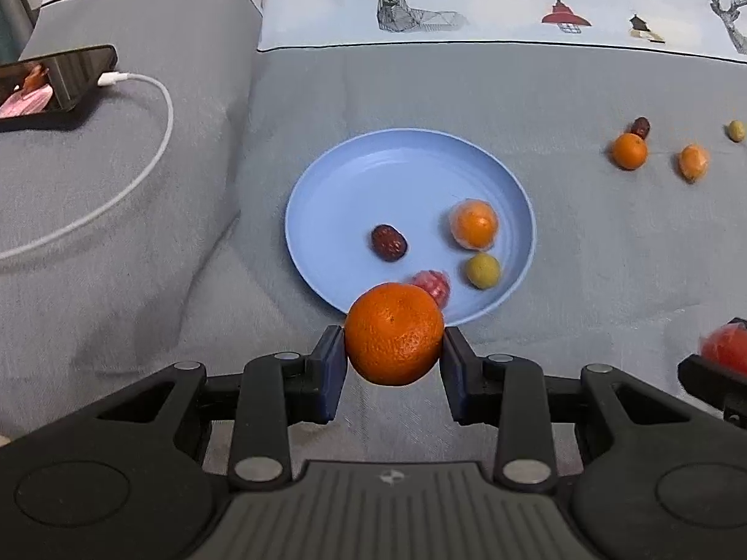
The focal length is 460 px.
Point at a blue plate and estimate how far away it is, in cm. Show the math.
Location: (348, 170)
Endpoints: (285, 208), (536, 241)
Size in the image = sqrt((536 - 285)^2 + (241 - 208)^2) = 253 px
Real size: about 19.9 cm
Distance from the camera = focal length * real size / size in the image = 460 * 19.9 / 253 = 36.2 cm
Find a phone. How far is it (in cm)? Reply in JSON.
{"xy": [32, 90], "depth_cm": 23.2}
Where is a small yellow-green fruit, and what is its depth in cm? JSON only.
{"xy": [736, 131], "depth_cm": 44.7}
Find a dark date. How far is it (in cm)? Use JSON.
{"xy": [388, 241], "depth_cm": 34.4}
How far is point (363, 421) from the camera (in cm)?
28.1
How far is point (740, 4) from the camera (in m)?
0.591
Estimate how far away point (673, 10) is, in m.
0.601
